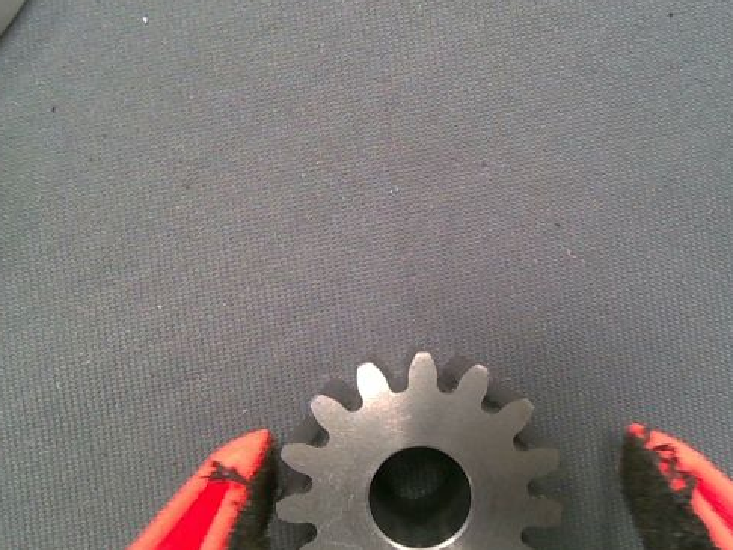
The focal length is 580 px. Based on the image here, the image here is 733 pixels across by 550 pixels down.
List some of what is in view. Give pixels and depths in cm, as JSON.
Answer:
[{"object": "smaller gear", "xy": [417, 491], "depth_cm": 10.1}]

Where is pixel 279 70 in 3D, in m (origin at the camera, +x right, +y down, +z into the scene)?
(-0.016, -0.038, 0.110)

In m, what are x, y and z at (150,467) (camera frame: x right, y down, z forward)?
(-0.040, 0.035, 0.107)

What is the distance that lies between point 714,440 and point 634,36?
0.254 feet

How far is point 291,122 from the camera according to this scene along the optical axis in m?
0.109

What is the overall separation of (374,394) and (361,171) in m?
0.045

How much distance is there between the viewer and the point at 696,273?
0.344 ft

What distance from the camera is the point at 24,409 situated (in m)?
0.108

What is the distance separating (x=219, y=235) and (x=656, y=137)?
8.4cm

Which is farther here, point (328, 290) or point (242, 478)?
point (328, 290)

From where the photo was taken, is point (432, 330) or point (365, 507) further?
point (432, 330)

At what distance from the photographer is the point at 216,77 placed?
0.110 metres

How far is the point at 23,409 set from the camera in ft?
0.356

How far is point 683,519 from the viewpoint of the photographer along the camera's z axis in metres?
0.069

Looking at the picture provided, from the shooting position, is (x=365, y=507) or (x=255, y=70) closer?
(x=365, y=507)

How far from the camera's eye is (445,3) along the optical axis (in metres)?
0.110

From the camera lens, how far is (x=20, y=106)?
0.366 ft

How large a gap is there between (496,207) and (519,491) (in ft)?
0.168
